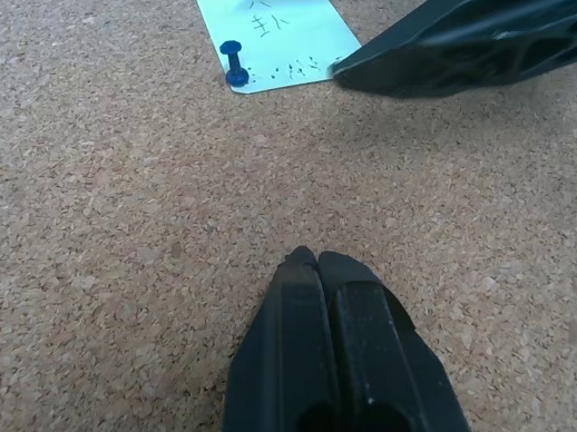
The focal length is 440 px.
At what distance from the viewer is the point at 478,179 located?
0.418 ft

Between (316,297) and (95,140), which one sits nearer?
(316,297)

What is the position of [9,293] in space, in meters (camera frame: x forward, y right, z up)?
(0.096, -0.063, -0.017)

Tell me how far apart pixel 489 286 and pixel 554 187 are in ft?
0.14

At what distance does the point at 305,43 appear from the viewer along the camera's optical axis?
0.16 m

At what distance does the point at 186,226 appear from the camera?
0.362 feet

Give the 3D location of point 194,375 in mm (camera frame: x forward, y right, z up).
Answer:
(90, -20, -33)

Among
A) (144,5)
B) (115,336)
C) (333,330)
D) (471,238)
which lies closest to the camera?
(333,330)

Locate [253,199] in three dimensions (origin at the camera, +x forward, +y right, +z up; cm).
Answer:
(11.7, -0.9, 0.4)

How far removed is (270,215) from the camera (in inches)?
4.50

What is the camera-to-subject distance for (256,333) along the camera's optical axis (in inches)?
2.83

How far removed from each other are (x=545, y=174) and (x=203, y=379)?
113 millimetres

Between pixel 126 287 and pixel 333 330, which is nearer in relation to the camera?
pixel 333 330

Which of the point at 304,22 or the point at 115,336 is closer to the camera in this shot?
the point at 115,336

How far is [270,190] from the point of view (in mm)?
119

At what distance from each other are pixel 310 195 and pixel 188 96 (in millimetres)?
52

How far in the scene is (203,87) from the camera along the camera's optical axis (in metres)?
0.14

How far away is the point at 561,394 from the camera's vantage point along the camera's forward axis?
94 mm

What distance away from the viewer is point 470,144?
13.6cm

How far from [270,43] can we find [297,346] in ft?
0.41

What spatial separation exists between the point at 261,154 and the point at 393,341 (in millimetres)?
75

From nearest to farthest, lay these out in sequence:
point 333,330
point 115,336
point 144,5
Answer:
point 333,330, point 115,336, point 144,5

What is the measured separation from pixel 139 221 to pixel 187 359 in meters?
0.04
